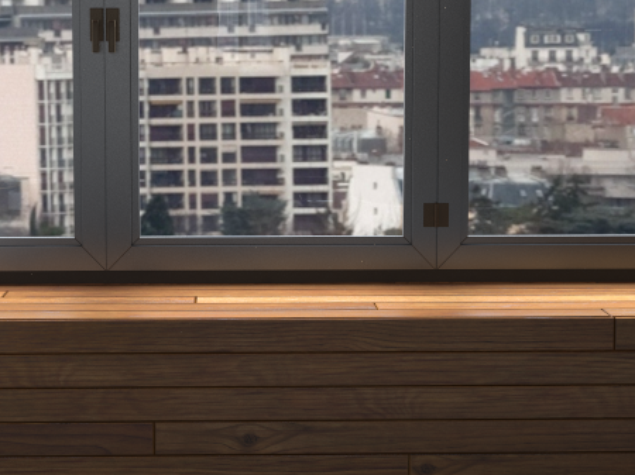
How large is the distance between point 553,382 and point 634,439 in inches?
10.2

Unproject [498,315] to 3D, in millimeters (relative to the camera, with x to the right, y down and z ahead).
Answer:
(466, 197, 3291)

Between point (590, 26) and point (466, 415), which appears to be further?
point (590, 26)

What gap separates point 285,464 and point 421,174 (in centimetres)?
93

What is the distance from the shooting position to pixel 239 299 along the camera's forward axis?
11.3 ft

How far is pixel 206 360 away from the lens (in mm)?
3229

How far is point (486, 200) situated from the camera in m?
3.70

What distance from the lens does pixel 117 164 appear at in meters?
3.58

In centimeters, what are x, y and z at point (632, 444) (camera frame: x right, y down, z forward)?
(81, 53, 335)

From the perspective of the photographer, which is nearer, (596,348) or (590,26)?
(596,348)

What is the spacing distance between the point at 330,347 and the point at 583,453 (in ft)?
2.35

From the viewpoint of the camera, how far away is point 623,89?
12.1 feet

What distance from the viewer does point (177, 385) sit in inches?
127

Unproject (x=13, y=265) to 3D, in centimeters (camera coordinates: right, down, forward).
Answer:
(-88, 8, 361)

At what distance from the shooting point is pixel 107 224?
3.61 metres

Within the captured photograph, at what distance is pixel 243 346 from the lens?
10.6ft

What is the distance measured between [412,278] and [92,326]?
1000mm

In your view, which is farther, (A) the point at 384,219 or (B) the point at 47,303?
(A) the point at 384,219

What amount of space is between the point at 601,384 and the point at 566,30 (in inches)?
40.4

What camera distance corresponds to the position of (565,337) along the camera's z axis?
3287 millimetres

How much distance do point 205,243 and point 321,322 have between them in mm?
569
